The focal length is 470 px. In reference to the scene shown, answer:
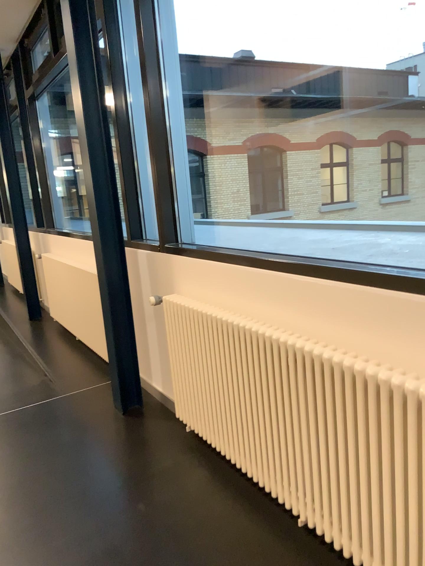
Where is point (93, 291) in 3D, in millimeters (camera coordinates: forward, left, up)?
(3898, 987, -126)

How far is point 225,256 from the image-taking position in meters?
2.21

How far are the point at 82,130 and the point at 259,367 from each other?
1.83 m

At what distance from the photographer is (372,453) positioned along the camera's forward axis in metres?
1.45

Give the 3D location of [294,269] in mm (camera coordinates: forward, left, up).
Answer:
(1808, -320, 27)

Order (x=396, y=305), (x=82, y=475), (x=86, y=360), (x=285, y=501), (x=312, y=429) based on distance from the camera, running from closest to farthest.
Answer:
(x=396, y=305) < (x=312, y=429) < (x=285, y=501) < (x=82, y=475) < (x=86, y=360)

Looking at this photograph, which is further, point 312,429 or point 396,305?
point 312,429

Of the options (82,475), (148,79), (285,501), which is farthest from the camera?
(148,79)

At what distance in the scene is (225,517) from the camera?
202 centimetres

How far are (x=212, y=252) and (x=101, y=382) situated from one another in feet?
6.02

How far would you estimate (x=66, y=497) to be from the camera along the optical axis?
7.39ft

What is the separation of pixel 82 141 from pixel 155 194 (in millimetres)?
555

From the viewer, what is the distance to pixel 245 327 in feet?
6.34

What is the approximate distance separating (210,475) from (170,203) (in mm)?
1547

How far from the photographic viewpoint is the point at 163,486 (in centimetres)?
227

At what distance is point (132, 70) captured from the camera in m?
2.78

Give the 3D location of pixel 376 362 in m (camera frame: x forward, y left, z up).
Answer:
(1.49, -0.52, -0.27)

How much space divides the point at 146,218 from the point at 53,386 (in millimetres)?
1661

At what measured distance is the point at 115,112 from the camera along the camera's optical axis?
3113 mm

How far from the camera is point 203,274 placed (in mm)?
2420

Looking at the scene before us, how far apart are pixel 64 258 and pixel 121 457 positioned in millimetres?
2290

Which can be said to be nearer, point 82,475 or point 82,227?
point 82,475

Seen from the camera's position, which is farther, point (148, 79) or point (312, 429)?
point (148, 79)
